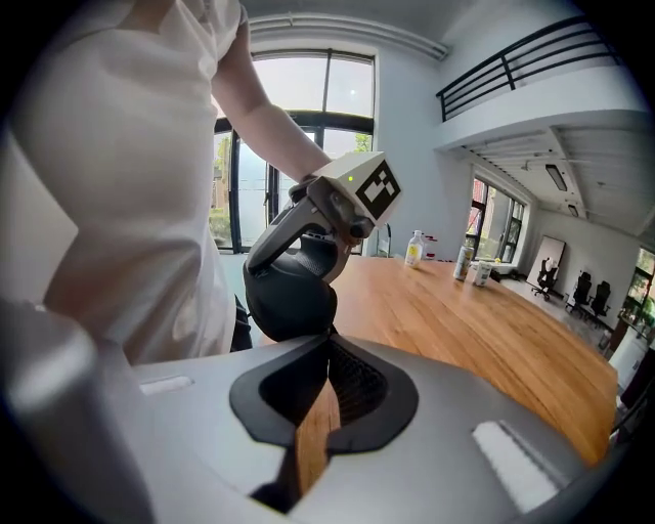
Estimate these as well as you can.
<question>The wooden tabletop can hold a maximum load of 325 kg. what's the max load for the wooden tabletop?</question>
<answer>The wooden tabletop can hold up to 325 kg.</answer>
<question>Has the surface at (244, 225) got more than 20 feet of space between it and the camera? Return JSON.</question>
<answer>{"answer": false}</answer>
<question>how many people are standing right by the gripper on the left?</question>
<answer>There is one person there.</answer>
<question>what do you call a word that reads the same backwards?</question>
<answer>A palindrome</answer>
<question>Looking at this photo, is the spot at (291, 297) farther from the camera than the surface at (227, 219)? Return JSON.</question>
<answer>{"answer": false}</answer>
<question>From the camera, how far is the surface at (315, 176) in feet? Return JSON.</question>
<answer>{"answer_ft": 0.6}</answer>
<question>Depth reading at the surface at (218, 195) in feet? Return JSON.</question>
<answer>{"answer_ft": 8.6}</answer>
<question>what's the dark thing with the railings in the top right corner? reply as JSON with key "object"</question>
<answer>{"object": "balcony railing"}</answer>
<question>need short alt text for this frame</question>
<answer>Fisheye view from a gripper camera of a person in a light shirt holding a device with a black-and-white marker in a bright, high-ceilinged room.</answer>
